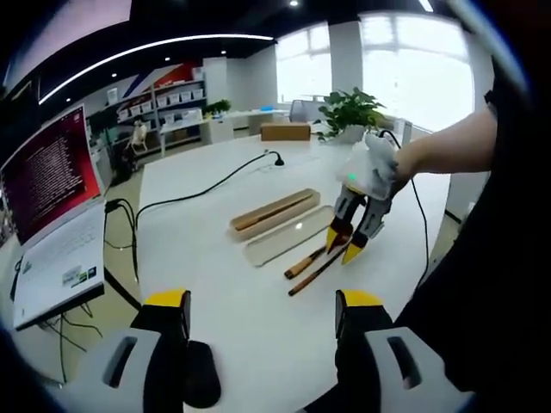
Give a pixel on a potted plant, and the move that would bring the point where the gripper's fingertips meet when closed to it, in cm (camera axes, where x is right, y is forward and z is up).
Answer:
[349,110], offset (45.8, 77.2, 63.1)

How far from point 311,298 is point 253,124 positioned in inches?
127.28

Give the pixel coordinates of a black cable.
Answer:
(205, 192)

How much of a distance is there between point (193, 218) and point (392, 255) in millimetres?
449

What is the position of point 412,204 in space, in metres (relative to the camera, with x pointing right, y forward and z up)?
(0.412, 0.418, 0.013)

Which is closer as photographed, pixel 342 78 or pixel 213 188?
pixel 213 188

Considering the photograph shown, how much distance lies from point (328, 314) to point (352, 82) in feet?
10.578

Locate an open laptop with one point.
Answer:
(52, 215)

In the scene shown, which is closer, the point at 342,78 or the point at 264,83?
the point at 342,78

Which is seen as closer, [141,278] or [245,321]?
[245,321]

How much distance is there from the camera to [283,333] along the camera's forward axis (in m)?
0.199

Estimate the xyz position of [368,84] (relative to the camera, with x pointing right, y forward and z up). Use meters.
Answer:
(1.481, 2.040, 1.916)

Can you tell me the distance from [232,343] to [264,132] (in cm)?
102.8

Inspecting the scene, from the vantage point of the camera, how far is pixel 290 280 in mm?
270

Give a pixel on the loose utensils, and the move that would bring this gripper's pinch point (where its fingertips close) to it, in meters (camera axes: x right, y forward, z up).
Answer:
[300, 268], offset (0.049, 0.158, -0.047)

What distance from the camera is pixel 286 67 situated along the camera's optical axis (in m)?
3.100

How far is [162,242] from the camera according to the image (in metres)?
0.352

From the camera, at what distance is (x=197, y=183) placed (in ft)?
1.914

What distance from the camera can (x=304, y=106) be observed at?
201.3 cm

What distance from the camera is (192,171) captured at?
27.18 inches

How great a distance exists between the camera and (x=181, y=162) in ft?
2.700

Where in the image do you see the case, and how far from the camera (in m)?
[274, 212], 0.401 m
